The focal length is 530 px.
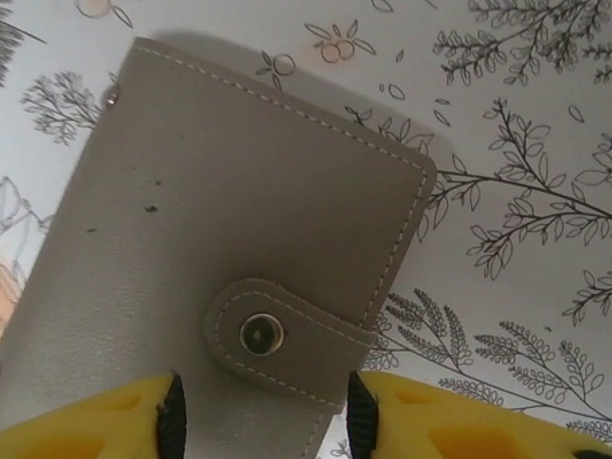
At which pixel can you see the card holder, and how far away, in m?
(232, 224), 0.123 m

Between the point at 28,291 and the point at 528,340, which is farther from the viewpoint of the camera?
the point at 528,340

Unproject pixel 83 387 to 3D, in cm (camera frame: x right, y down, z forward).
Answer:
(-5.3, 3.8, 12.3)

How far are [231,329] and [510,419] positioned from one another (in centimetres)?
6.5

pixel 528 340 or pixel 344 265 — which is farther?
pixel 528 340

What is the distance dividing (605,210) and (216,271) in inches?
4.26

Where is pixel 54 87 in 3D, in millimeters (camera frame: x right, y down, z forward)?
(-65, -37, 129)

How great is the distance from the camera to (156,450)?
2.84 inches

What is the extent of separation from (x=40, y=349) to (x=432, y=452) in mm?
96

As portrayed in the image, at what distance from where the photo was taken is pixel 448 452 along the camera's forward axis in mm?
74

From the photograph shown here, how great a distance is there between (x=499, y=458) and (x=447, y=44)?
10.5cm

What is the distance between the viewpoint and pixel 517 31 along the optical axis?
0.469 feet

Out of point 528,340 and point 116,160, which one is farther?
point 528,340

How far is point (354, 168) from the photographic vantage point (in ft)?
0.41

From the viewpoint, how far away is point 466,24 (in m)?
0.14

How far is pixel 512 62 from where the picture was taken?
0.471 ft

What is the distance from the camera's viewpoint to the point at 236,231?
0.12 m

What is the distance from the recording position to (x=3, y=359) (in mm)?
123
